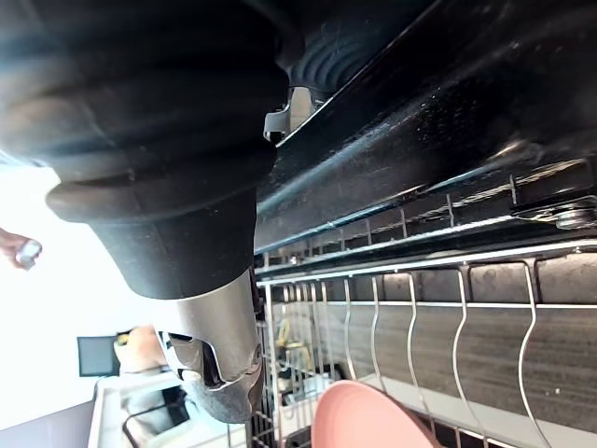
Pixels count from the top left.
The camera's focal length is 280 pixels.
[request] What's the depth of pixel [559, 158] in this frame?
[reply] 86 mm.
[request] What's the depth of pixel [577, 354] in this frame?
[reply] 147 mm.
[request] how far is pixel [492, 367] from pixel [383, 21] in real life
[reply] 194 mm.
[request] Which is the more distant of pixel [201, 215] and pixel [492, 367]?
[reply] Pixel [492, 367].
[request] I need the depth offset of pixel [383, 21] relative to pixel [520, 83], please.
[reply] -20 mm.
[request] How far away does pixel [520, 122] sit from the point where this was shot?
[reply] 80 mm.
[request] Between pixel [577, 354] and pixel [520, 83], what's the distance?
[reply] 157 mm.
